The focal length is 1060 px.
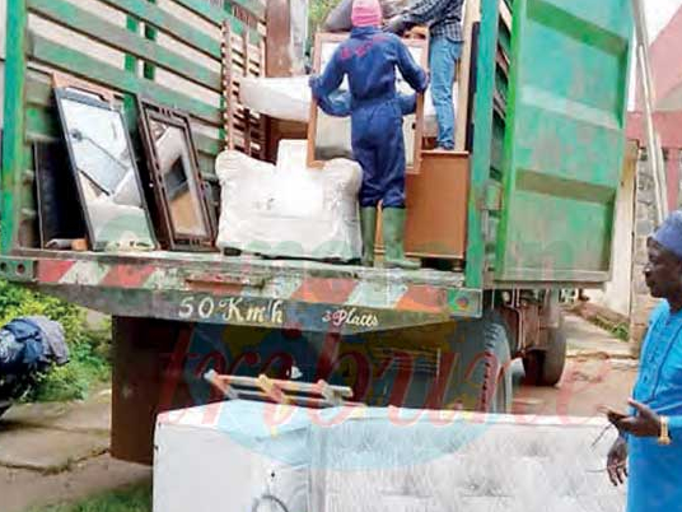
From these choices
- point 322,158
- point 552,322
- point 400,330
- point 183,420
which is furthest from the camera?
point 552,322

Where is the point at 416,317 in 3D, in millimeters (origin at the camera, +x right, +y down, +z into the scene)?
(275, 224, 3829)

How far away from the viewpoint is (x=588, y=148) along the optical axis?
4534 millimetres

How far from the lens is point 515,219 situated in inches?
156

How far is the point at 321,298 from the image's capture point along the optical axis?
12.9 ft

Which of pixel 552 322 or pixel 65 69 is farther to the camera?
pixel 552 322

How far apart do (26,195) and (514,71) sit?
6.71 ft

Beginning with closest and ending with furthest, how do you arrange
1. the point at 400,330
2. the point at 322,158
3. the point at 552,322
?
1. the point at 400,330
2. the point at 322,158
3. the point at 552,322

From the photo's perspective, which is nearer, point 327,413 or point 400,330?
point 327,413

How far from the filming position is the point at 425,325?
4.12 m

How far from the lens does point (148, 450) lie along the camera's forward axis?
4742 millimetres

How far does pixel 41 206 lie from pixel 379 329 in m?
1.60

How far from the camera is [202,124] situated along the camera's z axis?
6.15m

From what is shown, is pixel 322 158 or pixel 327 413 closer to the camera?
pixel 327 413

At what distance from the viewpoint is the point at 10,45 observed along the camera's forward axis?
14.0ft

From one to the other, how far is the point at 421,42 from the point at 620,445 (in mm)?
3364

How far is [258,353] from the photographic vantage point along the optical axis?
4.36m

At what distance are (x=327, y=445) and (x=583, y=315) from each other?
15323 millimetres

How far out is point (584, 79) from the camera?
4428 mm

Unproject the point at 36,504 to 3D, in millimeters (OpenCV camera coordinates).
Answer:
(-1443, 1178, 5002)

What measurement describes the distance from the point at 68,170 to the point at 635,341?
910 cm

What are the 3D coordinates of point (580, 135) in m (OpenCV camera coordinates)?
(1.01, -0.51, 4.44)

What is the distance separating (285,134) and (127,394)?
7.57 ft
